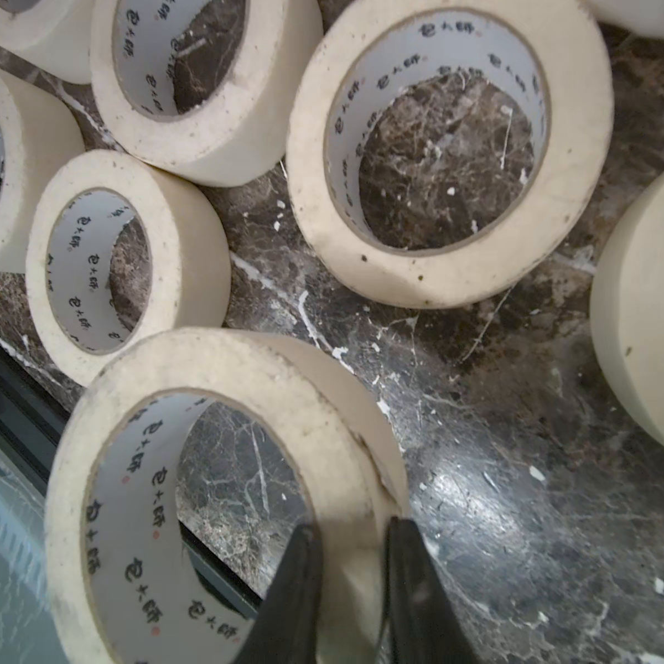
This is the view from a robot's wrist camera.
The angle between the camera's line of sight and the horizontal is 67°.
